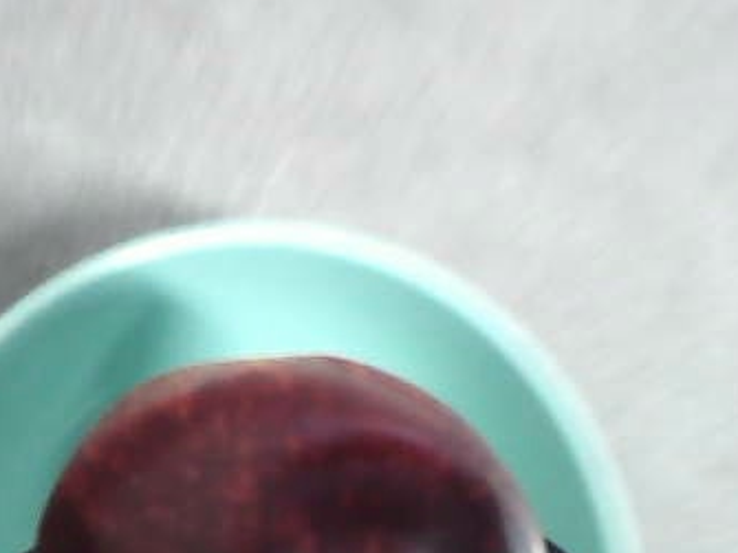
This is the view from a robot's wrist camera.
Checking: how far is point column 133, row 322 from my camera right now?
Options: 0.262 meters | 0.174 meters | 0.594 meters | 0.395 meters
0.174 meters
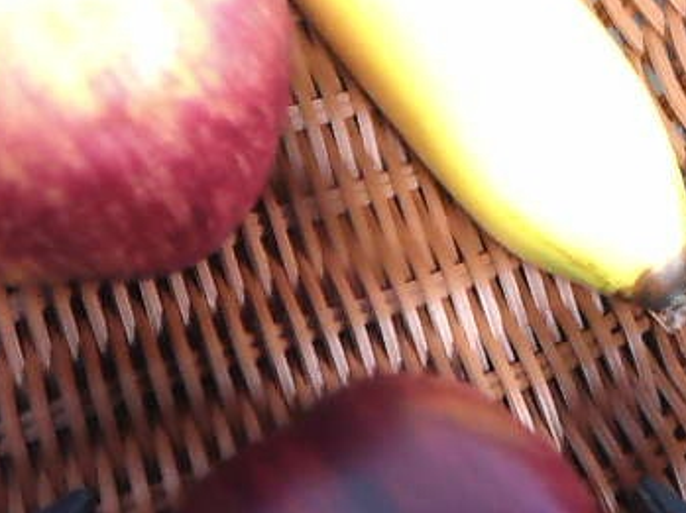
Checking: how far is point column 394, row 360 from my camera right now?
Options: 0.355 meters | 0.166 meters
0.166 meters
